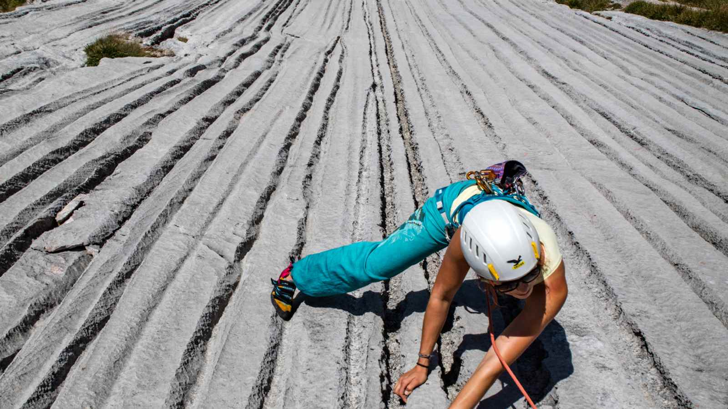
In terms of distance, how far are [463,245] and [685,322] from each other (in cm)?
168

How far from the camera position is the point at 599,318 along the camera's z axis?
8.98 feet

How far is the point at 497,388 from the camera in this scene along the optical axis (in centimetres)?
231

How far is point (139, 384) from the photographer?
2205 millimetres

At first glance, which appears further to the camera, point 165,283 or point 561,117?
point 561,117

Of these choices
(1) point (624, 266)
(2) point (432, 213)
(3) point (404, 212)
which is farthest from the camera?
(3) point (404, 212)

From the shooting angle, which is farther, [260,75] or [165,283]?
[260,75]

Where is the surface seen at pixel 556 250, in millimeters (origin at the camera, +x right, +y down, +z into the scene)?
(682, 163, 1780)

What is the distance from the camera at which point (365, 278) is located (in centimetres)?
235

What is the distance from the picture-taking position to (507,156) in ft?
15.2

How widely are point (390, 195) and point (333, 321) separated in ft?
5.09

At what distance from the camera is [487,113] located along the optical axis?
5590 millimetres

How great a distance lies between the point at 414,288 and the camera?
294 centimetres

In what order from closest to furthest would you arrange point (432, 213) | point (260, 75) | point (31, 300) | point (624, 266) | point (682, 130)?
point (432, 213) < point (31, 300) < point (624, 266) < point (682, 130) < point (260, 75)

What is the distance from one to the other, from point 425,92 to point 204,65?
9.18ft

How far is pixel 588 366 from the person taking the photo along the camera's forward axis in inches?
95.7

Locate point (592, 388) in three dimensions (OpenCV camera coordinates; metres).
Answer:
(1.05, 0.85, 2.31)

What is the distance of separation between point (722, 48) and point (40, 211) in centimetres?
959

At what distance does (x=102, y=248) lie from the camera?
10.0 feet

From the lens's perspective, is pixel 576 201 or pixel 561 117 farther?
pixel 561 117

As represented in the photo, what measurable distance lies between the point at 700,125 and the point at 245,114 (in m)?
4.77

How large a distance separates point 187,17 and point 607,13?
8557mm

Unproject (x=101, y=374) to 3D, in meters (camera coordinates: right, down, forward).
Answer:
(-1.16, 0.76, 2.23)
